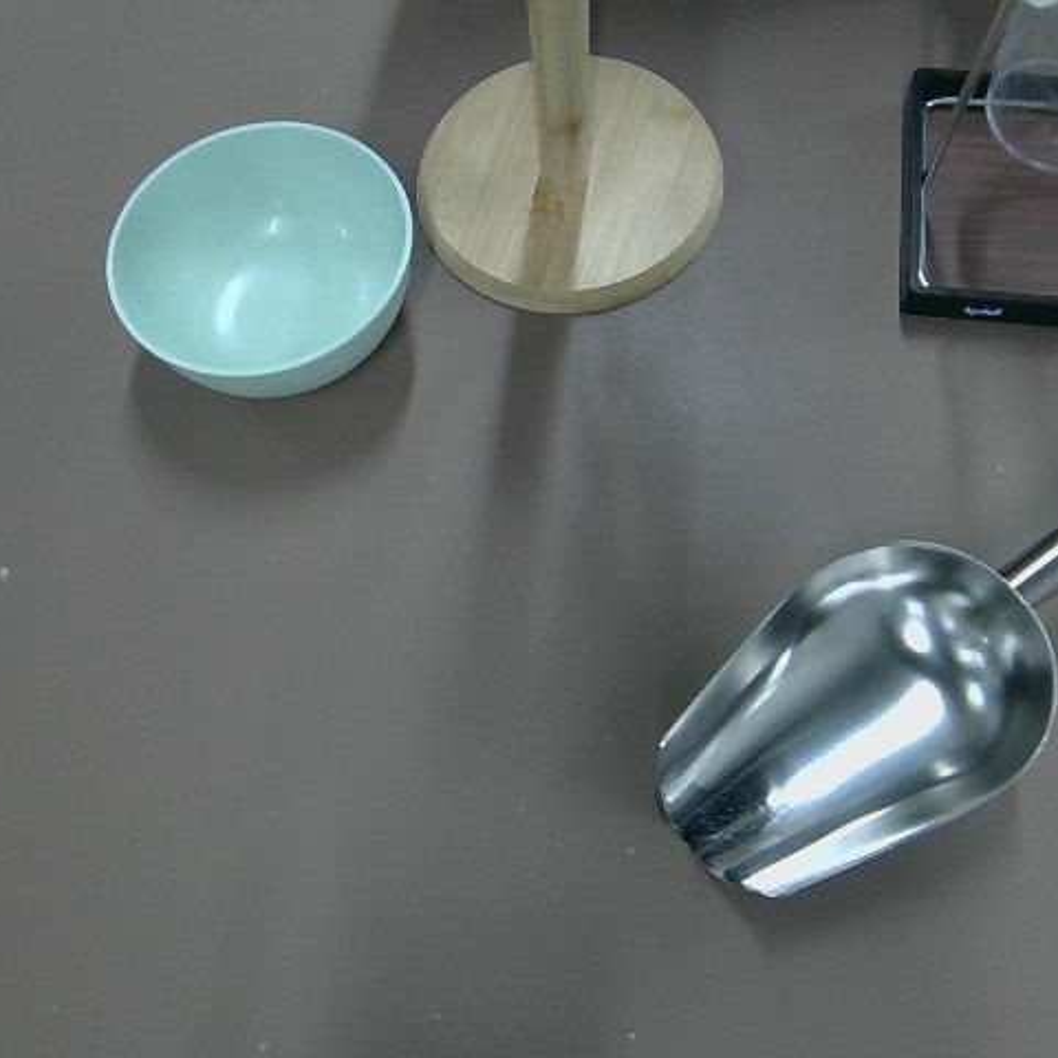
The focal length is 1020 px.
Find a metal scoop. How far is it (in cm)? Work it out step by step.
Pixel: (893, 693)
Edges: (895, 545), (1006, 783)
Size in the image = sqrt((1006 - 895)^2 + (783 - 545)^2) = 263 px
Actual size: about 9.0 cm
Distance from the camera = focal length * actual size / size in the image = 1020 * 9.0 / 263 = 34.9 cm
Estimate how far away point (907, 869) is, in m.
0.38
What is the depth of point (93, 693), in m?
0.43
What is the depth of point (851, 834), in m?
0.36
